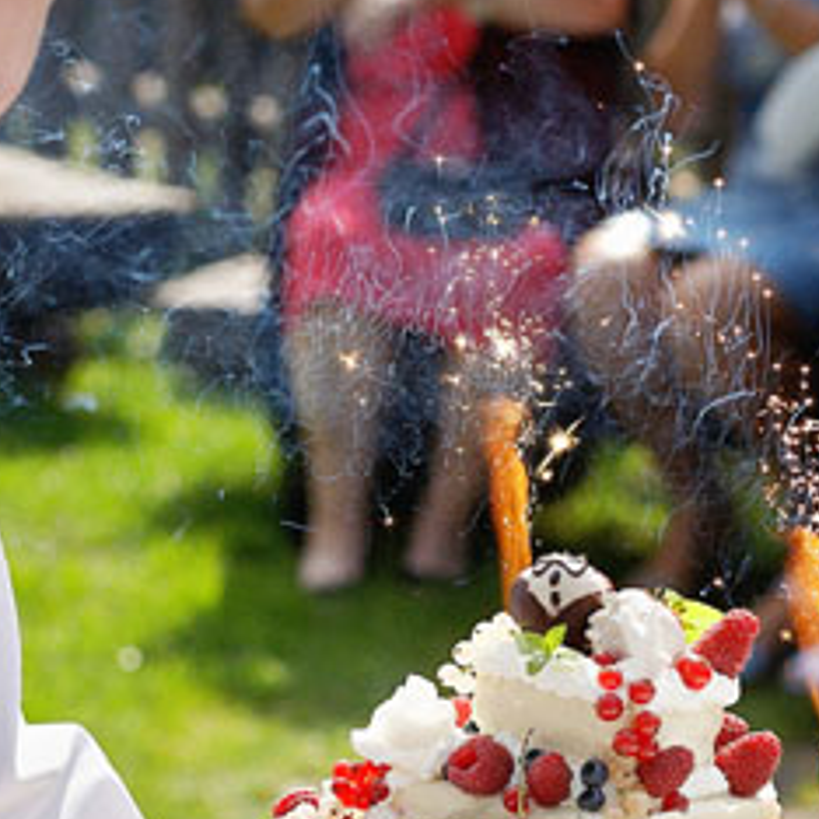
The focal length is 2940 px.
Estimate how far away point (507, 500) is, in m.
2.225
